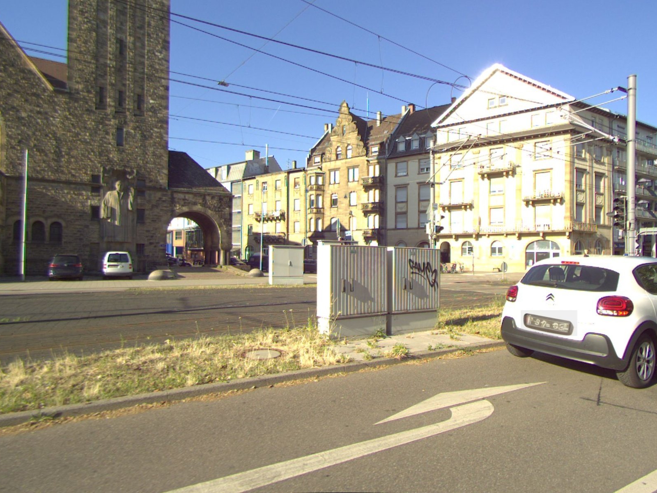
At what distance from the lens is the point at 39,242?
30065 mm

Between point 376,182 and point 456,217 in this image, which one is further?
point 376,182

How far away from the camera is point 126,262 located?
2767cm

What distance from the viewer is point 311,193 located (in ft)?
212

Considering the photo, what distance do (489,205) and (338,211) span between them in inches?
888

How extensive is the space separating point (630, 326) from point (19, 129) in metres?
36.7

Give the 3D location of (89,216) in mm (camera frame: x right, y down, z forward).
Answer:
(-18238, -2183, 31747)

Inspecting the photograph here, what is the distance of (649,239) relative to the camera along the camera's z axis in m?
54.0

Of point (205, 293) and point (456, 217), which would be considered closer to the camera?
point (205, 293)

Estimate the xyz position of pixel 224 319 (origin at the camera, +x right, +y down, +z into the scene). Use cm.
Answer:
(-211, 142, 833)

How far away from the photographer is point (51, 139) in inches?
1198

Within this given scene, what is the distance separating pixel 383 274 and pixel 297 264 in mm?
12941

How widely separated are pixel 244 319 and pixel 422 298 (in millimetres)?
3663

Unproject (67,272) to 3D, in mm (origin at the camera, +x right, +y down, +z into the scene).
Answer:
(-16240, 1568, 25930)

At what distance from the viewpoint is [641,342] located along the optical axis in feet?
14.7

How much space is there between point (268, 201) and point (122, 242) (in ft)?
130

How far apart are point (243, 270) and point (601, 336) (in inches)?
1180

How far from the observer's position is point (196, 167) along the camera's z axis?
3716 centimetres

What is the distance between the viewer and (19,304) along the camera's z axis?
1083 cm

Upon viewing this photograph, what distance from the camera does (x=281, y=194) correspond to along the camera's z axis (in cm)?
6905

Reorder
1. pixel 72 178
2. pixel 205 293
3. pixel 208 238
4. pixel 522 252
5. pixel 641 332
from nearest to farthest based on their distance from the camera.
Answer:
pixel 641 332
pixel 205 293
pixel 72 178
pixel 208 238
pixel 522 252

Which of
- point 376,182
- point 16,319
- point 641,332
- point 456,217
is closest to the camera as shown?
point 641,332

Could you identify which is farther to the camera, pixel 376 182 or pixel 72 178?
pixel 376 182
